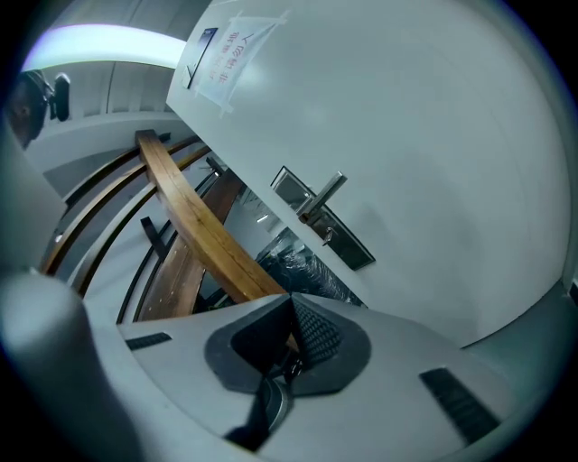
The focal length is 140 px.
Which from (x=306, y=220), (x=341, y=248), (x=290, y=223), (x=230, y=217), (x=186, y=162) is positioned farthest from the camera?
(x=230, y=217)

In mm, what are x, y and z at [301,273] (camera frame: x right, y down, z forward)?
(87, 350, 1040)

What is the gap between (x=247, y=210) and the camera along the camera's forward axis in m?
3.048

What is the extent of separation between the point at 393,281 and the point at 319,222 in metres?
0.273

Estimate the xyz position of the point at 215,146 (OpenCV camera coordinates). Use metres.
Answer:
(-0.261, -0.290, 0.400)

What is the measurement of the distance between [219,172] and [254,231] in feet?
5.141

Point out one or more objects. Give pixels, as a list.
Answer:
- key [292, 368]

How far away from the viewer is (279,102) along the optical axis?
25.6 centimetres

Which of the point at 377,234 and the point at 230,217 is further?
the point at 230,217

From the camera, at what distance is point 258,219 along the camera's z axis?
119.03 inches

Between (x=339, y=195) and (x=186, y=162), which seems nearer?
(x=339, y=195)

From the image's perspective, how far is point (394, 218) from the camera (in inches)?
10.24

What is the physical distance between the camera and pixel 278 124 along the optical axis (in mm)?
284

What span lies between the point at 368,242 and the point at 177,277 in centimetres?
74.7

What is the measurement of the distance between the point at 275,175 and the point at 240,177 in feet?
0.444

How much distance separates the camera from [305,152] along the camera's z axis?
0.949 ft

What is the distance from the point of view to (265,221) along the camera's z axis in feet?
9.902

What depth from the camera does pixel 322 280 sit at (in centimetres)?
104.8
